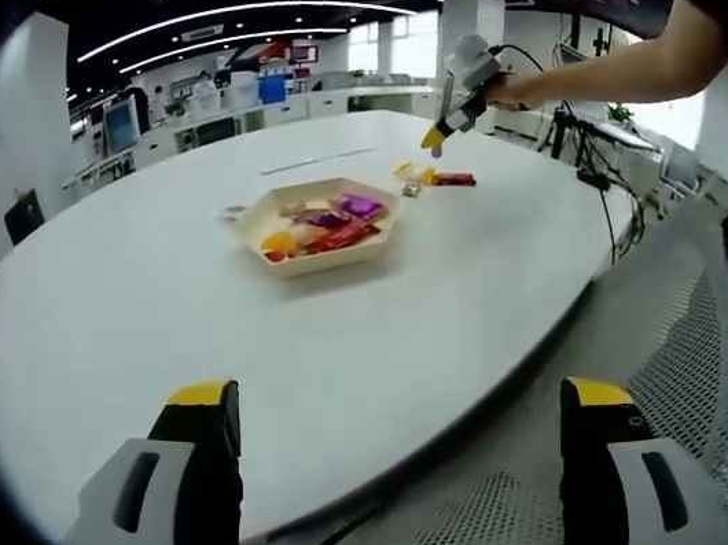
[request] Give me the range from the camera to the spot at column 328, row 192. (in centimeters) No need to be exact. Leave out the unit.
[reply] 43
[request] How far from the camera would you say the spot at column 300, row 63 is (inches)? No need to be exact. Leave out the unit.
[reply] 165
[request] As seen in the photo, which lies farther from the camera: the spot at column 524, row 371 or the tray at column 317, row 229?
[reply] tray at column 317, row 229
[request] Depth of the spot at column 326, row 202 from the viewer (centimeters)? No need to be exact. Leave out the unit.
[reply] 42
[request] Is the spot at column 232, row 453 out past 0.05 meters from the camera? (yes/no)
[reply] Yes
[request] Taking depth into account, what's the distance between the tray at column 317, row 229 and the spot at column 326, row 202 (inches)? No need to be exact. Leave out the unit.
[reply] 4
